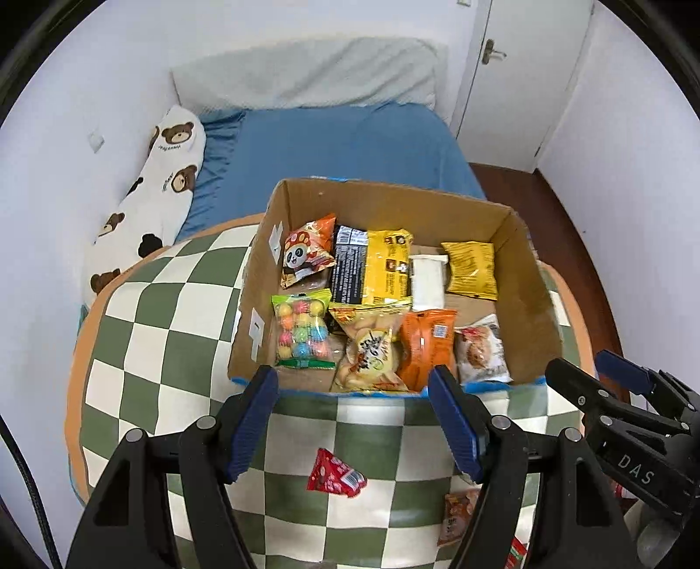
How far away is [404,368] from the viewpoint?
0.291 m

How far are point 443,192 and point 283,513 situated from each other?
45.7cm

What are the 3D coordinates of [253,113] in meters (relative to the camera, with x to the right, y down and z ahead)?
(-0.540, -0.989, 1.141)

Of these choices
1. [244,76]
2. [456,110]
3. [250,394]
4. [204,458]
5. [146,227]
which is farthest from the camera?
[456,110]

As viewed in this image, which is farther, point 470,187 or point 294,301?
point 470,187

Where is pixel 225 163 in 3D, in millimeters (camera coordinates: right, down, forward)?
(-558, -581, 978)

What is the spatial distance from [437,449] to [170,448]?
0.994 feet

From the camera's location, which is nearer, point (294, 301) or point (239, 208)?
point (294, 301)

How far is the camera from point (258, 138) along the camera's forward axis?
1048 millimetres

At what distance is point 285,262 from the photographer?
0.335m

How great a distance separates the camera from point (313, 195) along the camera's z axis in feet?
1.079

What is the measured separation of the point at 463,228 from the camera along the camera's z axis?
36.8 centimetres

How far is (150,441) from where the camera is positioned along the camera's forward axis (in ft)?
0.201

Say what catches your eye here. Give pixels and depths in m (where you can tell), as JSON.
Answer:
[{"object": "white door", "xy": [525, 66]}, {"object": "blue sheet", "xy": [341, 145], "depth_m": 1.021}, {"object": "loose red packet", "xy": [335, 473], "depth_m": 0.241}, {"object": "cardboard box", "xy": [385, 189], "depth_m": 0.323}, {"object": "panda bag", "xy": [306, 254], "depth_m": 0.316}, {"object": "yellow packet", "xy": [473, 269], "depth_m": 0.351}]

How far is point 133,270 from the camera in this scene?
14.47 inches

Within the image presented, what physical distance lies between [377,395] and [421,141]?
3.867 feet

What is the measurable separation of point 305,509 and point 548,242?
1929mm

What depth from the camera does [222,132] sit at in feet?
3.521
